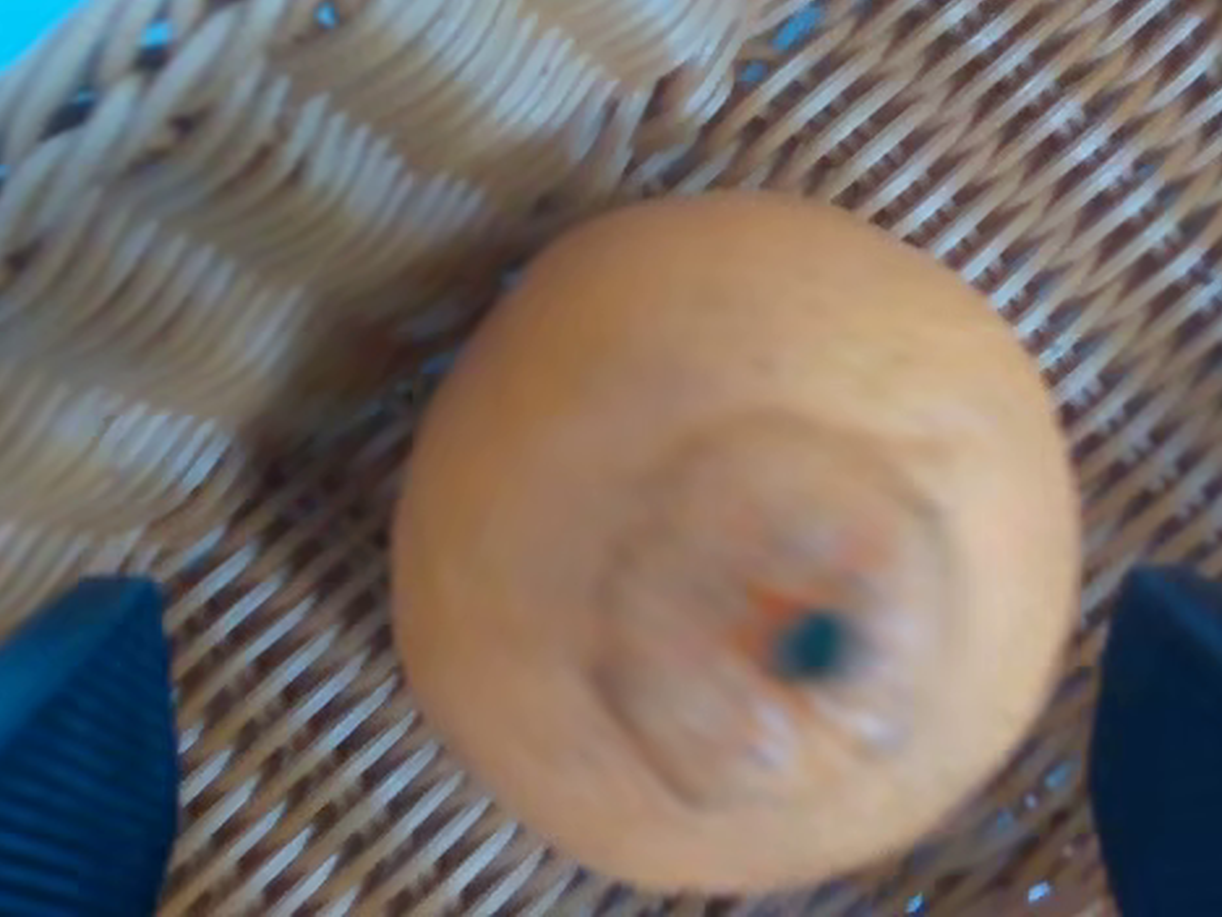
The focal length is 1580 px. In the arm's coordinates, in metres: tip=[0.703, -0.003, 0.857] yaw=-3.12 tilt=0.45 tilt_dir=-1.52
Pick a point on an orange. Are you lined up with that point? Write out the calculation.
Orange: at (740, 539)
Going straight down, the gripper lands at: (632, 626)
Error right in the image ~ 0.010 m
Error up in the image ~ 0.009 m
Image right, in the arm's axes = (cos(yaw), sin(yaw)) = (cos(-3.12), sin(-3.12)) = (-1.000, -0.022)
Image up, in the arm's axes = (-sin(yaw), cos(yaw)) = (0.022, -1.000)
Move = error right * image right + error up * image up = 0.010 * (-1.000, -0.022) + 0.009 * (0.022, -1.000) = (-0.010, -0.009) m
New position = tip + move = (0.703, -0.003) + (-0.010, -0.009) = (0.693, -0.012) m
Distance to move = sqrt((-0.010)**2 + (-0.009)**2) = 0.013 m
Lined up (within 0.02 m)? 0.013 < 0.02, so yes
